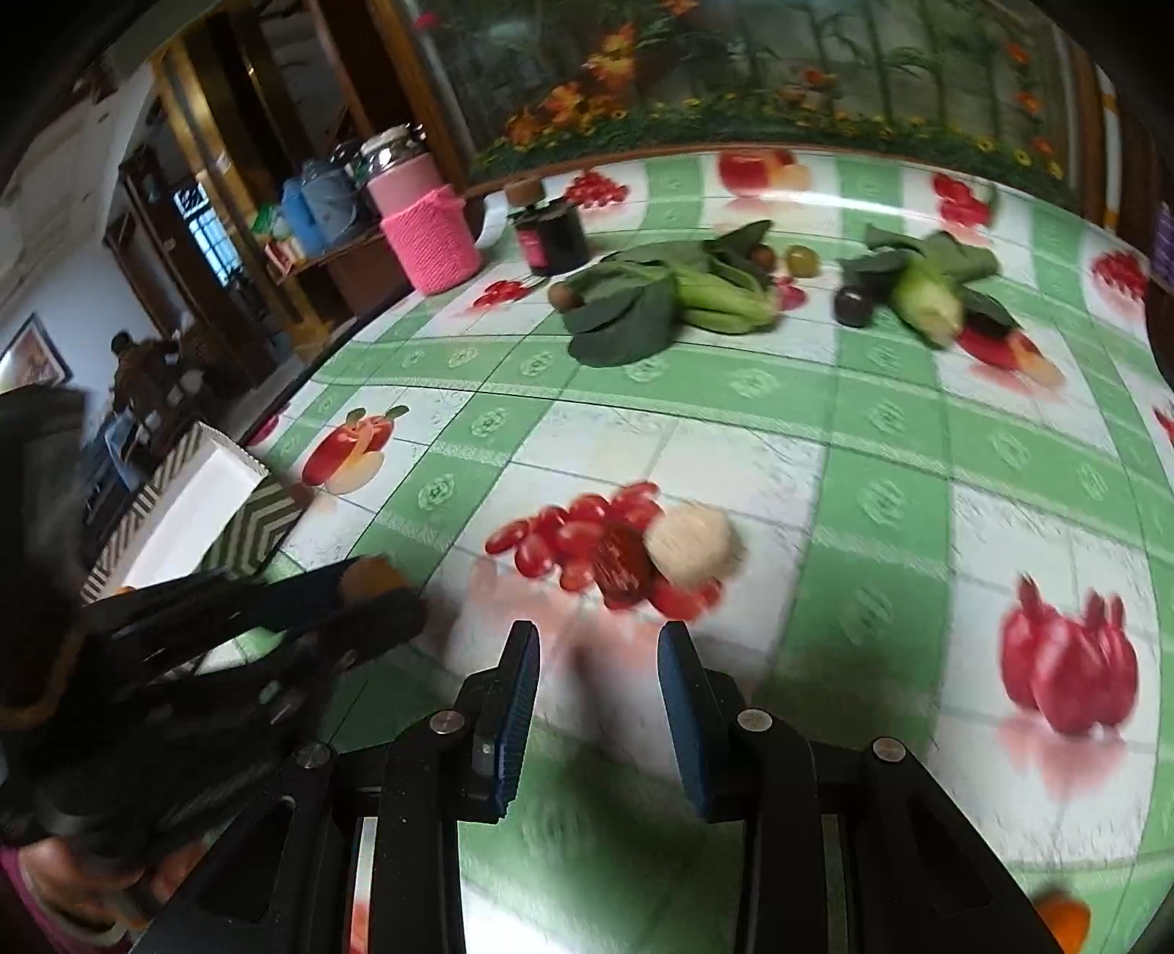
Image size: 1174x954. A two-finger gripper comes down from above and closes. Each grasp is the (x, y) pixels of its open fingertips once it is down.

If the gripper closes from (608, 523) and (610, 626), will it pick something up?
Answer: Yes

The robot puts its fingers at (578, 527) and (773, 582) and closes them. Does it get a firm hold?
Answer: Yes

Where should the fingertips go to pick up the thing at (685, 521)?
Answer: [[660, 506], [675, 621]]

